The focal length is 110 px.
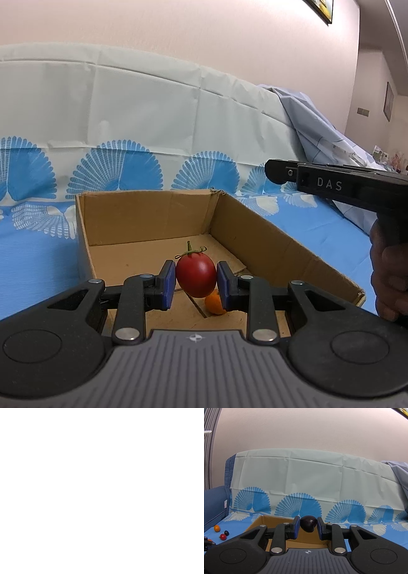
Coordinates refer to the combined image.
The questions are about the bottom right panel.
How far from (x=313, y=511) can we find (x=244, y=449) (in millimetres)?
738

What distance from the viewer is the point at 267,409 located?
682 millimetres

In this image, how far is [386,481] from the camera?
62.1 cm

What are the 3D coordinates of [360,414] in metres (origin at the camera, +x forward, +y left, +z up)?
(0.680, -0.477, 0.683)

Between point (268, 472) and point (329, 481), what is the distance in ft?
1.202

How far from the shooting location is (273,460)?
2.015ft

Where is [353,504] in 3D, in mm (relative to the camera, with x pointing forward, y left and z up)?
(613, -294, -80)

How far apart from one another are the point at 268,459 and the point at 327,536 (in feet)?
2.046

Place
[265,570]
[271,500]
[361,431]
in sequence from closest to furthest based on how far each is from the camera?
[265,570]
[271,500]
[361,431]

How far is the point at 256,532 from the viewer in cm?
8.2

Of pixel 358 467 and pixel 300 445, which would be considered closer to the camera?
pixel 358 467

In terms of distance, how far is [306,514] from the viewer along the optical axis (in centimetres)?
62.0

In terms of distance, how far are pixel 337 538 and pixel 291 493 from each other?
21.73 inches

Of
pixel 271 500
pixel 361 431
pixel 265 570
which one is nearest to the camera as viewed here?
pixel 265 570

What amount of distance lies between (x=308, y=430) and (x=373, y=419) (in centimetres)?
65.3

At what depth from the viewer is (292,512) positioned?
61.5cm

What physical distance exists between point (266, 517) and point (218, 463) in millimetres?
907

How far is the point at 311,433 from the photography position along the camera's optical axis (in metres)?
0.722

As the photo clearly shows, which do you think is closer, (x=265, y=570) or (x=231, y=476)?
(x=265, y=570)

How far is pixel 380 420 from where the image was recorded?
2.225ft

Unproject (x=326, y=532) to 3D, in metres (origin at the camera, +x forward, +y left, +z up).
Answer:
(0.095, -0.019, -0.039)

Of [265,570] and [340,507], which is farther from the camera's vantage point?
[340,507]
